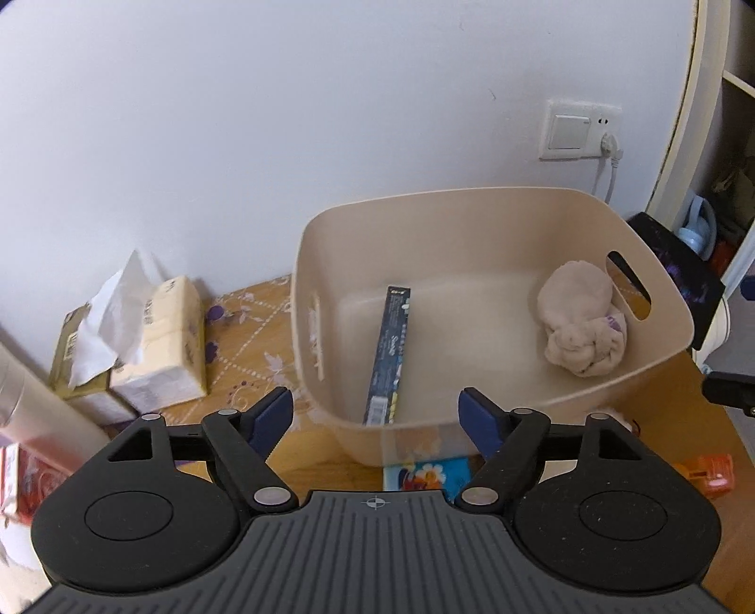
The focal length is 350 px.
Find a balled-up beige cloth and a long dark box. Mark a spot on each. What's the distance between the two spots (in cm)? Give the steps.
Balled-up beige cloth: at (583, 326), depth ≈ 27.3 cm
Long dark box: at (390, 359), depth ≈ 30.0 cm
Offset across the image ≈ 17.3 cm
Depth offset = 30.0 - 27.3 = 2.7 cm
Straight-line distance = √(offset across the image² + depth offset²) = √(17.3² + 2.7²) = 17.5 cm
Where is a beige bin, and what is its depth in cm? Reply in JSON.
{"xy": [472, 208], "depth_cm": 31.2}
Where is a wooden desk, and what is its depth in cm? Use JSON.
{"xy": [307, 449], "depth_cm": 27.7}
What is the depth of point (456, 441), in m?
0.201
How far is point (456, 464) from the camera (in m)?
0.241
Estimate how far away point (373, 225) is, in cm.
31.0
